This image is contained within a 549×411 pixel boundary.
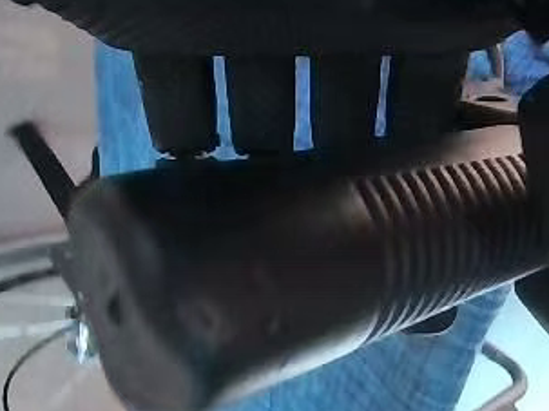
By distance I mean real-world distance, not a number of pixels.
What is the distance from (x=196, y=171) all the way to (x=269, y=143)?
3.6 centimetres

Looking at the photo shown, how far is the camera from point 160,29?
0.252 ft

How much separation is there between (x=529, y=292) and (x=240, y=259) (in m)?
0.06

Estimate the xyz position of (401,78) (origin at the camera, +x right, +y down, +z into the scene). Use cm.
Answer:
(2.4, -2.4, 10.4)

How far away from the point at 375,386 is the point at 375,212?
8.9cm

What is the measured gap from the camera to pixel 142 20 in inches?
2.92

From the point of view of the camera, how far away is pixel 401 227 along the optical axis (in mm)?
84

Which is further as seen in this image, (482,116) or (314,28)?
(482,116)

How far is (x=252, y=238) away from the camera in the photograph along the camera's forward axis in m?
0.08

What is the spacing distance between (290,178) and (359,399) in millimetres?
101

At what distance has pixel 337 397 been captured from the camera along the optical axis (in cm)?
16.7

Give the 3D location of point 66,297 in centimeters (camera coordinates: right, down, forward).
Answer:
(-32.2, 14.6, 87.8)

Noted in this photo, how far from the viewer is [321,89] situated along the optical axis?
110 mm

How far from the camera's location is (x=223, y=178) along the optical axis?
0.08 meters

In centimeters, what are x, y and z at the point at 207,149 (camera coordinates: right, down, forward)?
(-1.4, -1.2, 12.3)

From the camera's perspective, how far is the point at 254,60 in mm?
105

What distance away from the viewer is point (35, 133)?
783mm

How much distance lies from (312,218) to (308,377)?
0.348 ft
